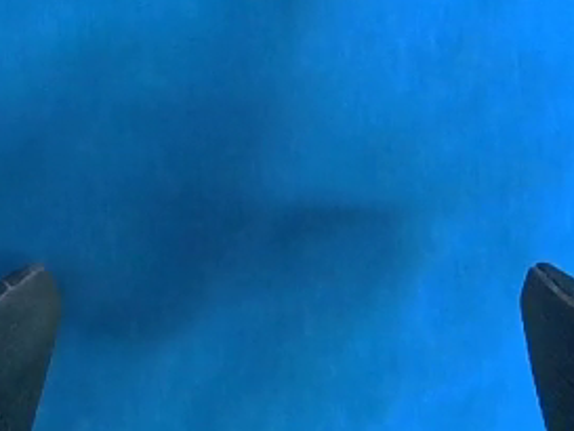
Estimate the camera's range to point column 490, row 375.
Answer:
19.0 centimeters.
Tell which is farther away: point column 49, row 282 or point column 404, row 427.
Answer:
Point column 404, row 427.
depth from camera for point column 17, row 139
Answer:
14.5 centimeters.
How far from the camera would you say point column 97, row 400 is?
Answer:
16.6 centimeters.
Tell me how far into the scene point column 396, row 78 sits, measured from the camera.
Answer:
15.9 centimeters.
